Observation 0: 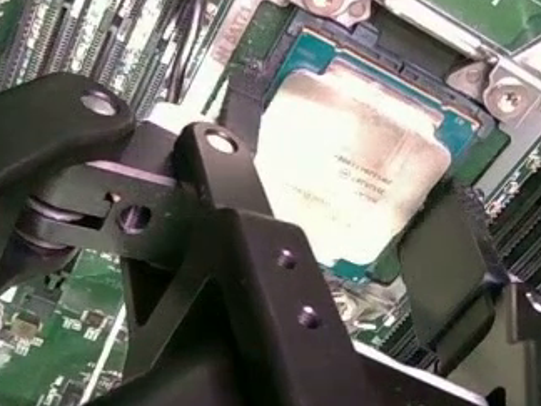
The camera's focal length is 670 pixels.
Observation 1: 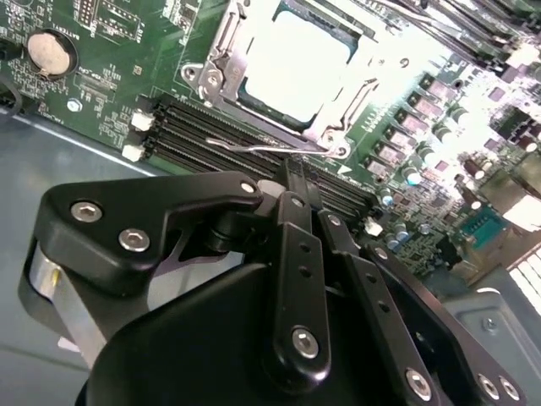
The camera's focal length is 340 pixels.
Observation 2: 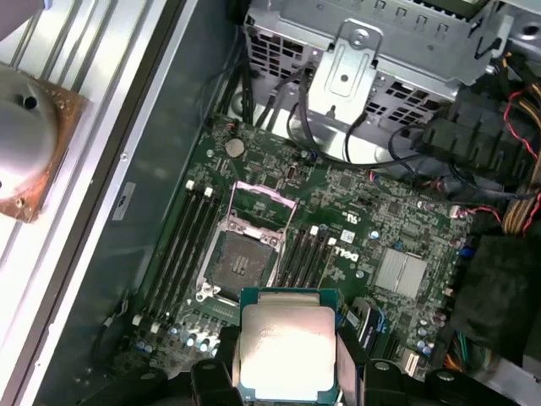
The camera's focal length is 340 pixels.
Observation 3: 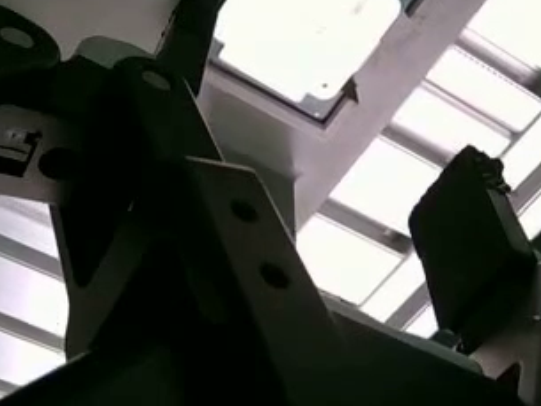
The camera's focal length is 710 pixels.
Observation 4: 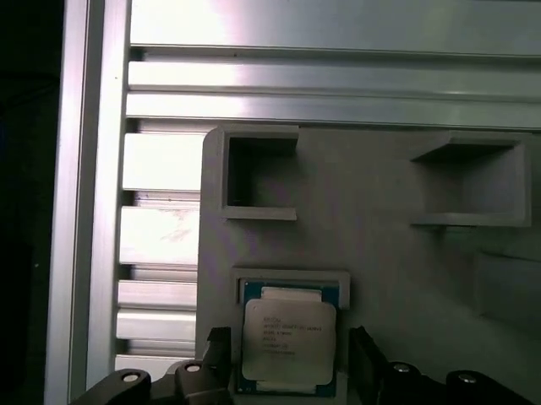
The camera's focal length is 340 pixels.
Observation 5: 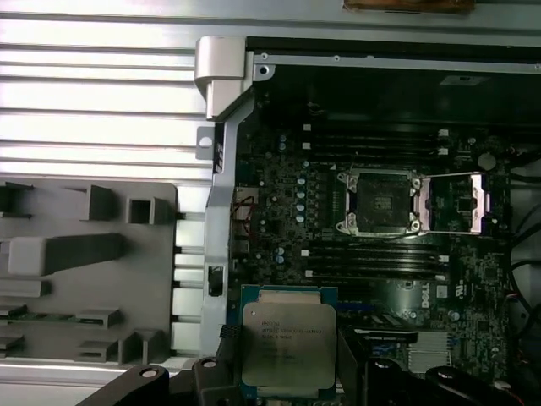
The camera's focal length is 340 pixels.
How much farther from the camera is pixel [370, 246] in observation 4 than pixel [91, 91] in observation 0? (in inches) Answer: 2.5
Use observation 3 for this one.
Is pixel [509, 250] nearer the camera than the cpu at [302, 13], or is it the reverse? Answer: pixel [509, 250]
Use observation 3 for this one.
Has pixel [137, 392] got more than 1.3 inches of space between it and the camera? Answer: yes
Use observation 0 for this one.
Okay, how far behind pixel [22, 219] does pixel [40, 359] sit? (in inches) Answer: 4.1
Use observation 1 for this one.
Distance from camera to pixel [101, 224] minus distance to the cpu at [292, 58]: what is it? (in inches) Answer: -3.5
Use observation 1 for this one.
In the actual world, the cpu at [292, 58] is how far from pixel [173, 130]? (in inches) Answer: 3.0
